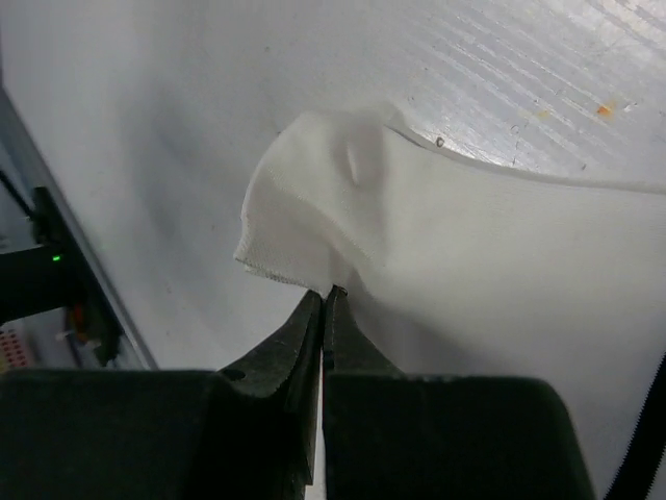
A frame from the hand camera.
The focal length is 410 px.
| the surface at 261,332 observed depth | 20.9 cm |
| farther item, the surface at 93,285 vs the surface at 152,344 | The surface at 93,285 |
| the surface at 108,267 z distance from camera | 34.2 cm |
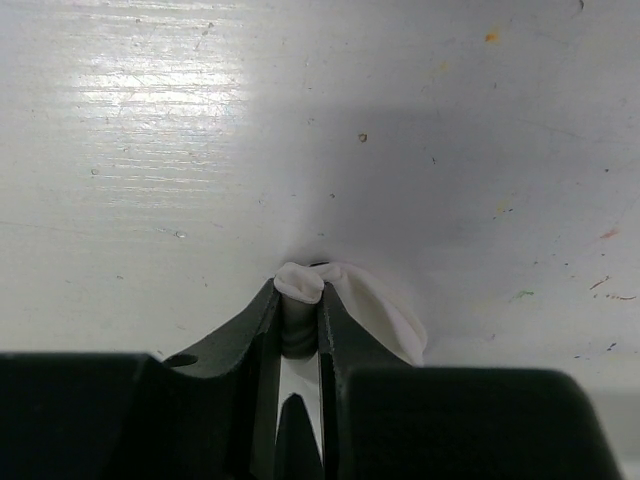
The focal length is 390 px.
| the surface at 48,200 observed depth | 13.5 cm |
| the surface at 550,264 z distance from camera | 15.7 cm |
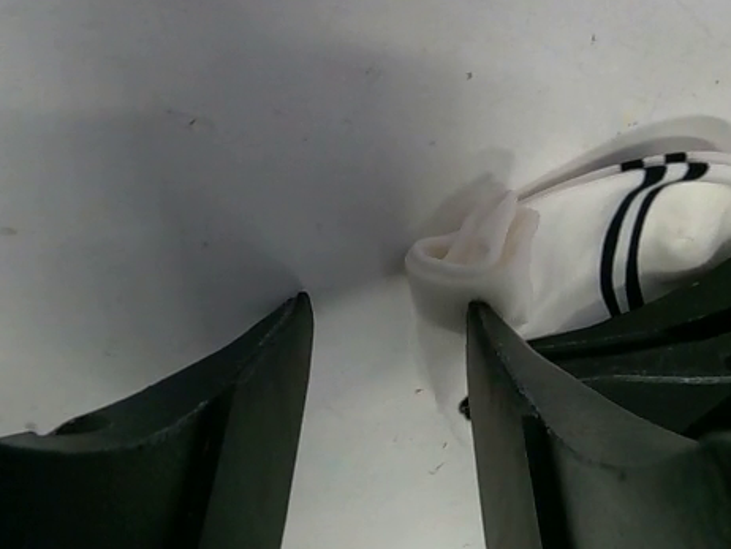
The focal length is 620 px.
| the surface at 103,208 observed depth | 11.5 cm |
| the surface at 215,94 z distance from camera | 11.0 cm |
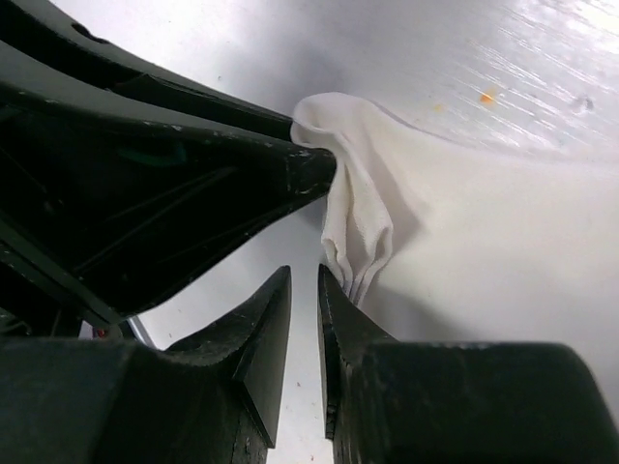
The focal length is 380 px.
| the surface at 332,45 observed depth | 12.8 cm |
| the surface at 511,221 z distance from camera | 10.0 cm |
